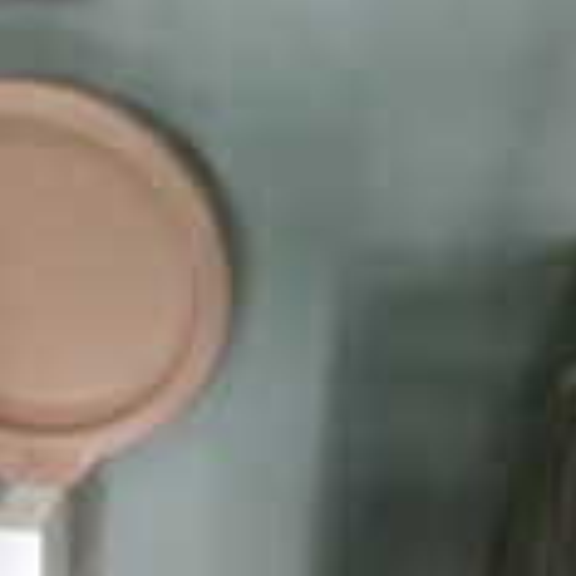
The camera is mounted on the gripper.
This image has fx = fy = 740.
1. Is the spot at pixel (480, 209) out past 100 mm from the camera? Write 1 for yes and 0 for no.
1
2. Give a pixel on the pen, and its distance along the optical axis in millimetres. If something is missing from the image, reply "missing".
missing
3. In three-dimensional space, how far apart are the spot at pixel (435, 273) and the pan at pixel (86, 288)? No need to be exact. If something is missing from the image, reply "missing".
124 mm
